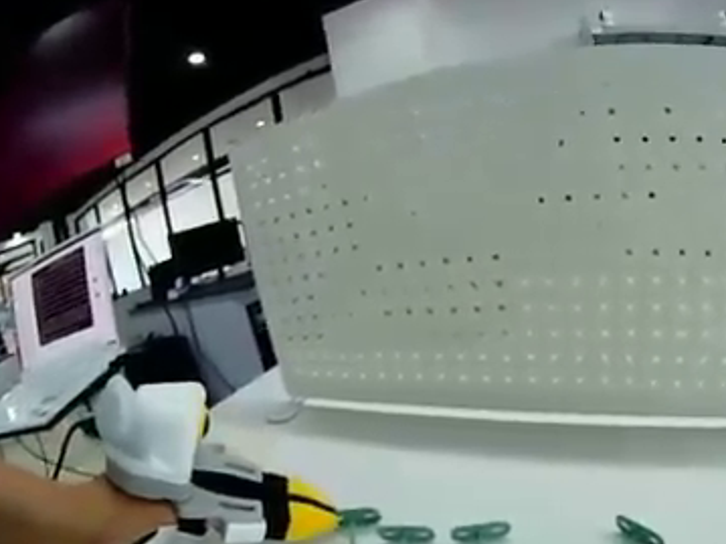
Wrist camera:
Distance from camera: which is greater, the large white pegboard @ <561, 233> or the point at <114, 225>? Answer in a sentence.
That's the point at <114, 225>.
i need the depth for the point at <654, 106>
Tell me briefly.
Maybe 11.4 inches.
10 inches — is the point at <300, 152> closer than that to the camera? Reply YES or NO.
NO
